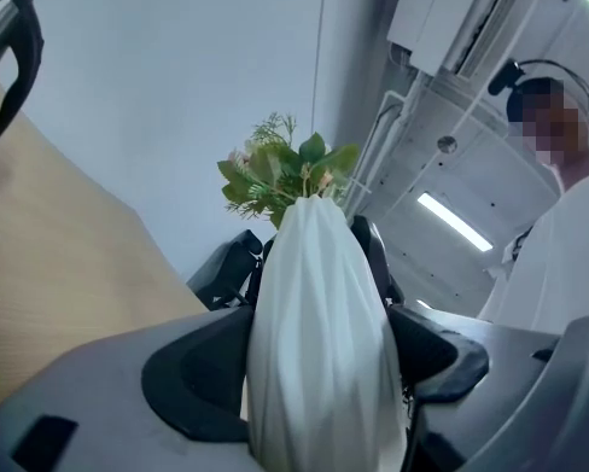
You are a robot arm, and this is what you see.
> In three-dimensional space, how far apart are pixel (367, 173) and pixel (404, 279) in metres?
3.84 m
> Work out how far pixel (404, 279) is from the camera's viewpoint. Give it in metres.
4.54 m
> between pixel (307, 69) and pixel (441, 188) which is further from camera
Pixel (441, 188)
